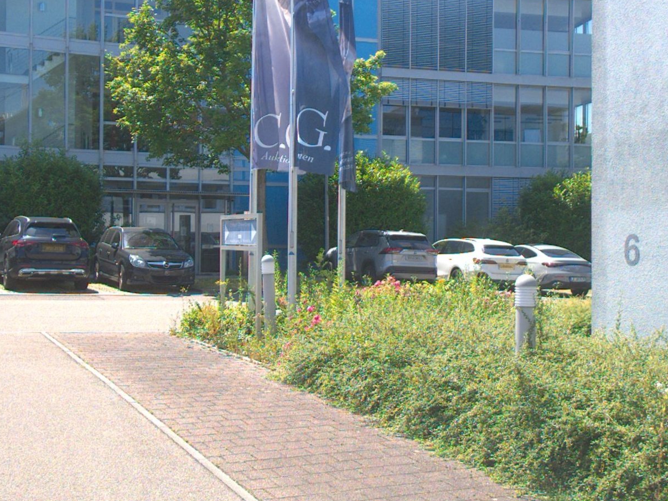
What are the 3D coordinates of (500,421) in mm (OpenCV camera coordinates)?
(1127, 1102, 6153)

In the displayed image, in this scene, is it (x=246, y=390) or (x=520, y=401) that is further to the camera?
(x=246, y=390)

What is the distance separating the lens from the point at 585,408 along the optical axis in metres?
5.73

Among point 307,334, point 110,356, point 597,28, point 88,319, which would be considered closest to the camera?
point 307,334

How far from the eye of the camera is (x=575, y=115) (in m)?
42.6

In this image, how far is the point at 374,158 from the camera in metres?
35.1

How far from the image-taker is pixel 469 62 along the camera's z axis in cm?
3605

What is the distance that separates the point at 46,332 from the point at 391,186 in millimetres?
18991

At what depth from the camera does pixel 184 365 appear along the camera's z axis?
10035 mm

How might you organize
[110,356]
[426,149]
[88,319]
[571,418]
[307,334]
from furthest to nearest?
[426,149]
[88,319]
[110,356]
[307,334]
[571,418]

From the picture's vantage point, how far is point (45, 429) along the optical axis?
6.54m

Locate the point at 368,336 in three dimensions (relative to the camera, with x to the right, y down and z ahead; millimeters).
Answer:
(317, 748, 8158)

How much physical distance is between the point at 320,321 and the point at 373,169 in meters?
22.4

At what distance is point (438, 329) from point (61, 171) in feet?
65.8

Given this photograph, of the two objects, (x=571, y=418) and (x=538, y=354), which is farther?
(x=538, y=354)

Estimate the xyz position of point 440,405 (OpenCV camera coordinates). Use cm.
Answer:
(80, 111, 681)

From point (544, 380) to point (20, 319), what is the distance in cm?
1132

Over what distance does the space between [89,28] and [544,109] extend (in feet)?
61.6

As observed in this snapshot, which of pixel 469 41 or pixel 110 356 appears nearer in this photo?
pixel 110 356

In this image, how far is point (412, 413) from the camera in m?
6.95

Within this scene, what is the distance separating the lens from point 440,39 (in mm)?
35633

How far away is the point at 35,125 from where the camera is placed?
3138 cm

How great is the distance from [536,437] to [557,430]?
0.14 m
